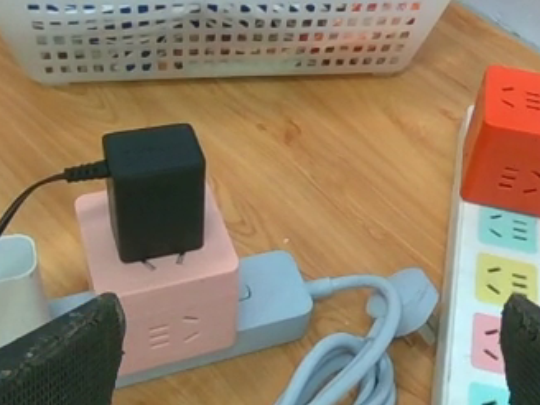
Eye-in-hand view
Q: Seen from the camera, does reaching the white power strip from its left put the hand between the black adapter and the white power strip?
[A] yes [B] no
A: A
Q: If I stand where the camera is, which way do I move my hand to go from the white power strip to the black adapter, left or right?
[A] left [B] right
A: A
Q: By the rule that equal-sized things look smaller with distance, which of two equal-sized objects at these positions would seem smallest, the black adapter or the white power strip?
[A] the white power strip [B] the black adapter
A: A
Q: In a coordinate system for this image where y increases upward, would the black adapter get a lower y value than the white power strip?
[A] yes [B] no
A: B
